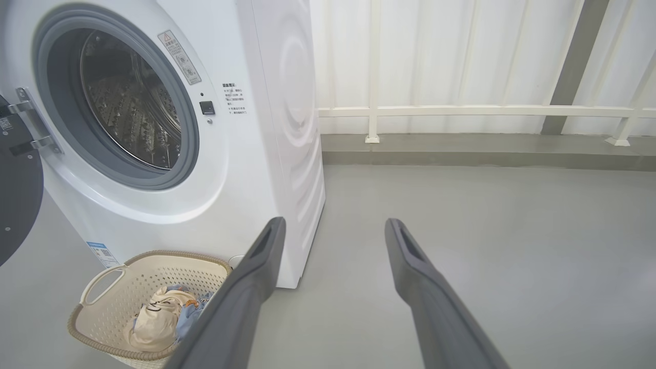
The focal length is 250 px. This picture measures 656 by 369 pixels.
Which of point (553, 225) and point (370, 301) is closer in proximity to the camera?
point (370, 301)

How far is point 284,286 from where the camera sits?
64.4 centimetres

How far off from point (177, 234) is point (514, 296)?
825 mm

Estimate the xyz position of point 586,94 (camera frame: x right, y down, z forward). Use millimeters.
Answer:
(1199, -509, 1092)

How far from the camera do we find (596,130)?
3.922 feet

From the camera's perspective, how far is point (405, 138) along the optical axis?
134.5 cm

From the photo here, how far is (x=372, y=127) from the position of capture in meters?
1.287

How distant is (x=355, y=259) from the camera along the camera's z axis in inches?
29.20

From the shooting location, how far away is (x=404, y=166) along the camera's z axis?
1.221m

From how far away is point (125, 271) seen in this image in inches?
23.13

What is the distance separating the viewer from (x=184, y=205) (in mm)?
558

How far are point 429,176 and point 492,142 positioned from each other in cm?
42.1

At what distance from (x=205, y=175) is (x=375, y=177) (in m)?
0.801

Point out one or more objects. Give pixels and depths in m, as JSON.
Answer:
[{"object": "white railing", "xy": [487, 109], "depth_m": 1.154}]

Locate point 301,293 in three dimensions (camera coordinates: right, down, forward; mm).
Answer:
(-67, 234, 657)

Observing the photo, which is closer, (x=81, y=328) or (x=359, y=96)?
(x=81, y=328)

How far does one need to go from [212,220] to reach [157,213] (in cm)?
15.9

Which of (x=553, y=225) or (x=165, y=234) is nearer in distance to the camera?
(x=165, y=234)
